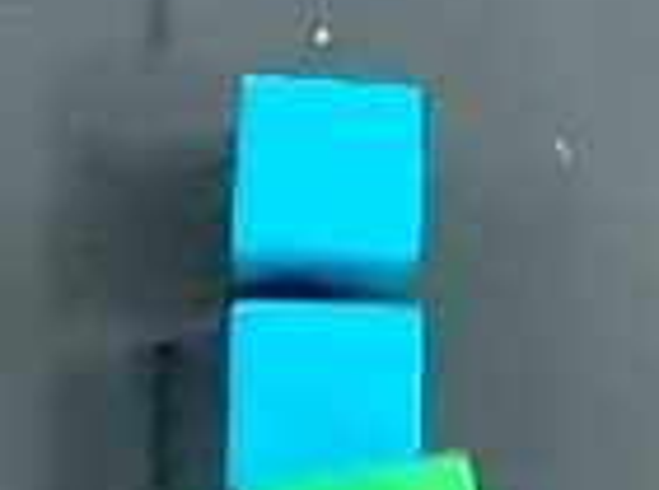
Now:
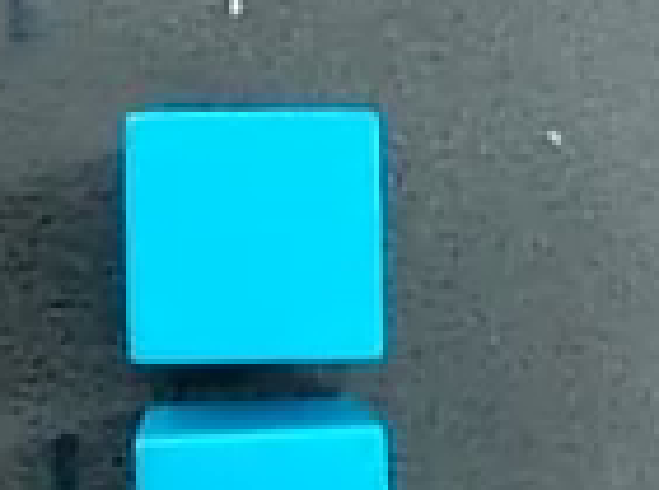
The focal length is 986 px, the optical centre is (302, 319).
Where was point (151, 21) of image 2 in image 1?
[259, 45]
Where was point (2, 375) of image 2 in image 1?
[121, 300]
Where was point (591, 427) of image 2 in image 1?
[591, 379]
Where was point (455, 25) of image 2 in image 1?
[488, 63]
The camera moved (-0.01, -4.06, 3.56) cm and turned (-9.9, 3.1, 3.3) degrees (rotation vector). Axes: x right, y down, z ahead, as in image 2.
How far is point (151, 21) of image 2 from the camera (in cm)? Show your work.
In image 1: (259, 45)
Lens distortion: too large to triangulate
Depth ≈ 14.1 cm
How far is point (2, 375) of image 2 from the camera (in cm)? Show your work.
In image 1: (121, 300)
Lens distortion: too large to triangulate
Depth ≈ 14.1 cm
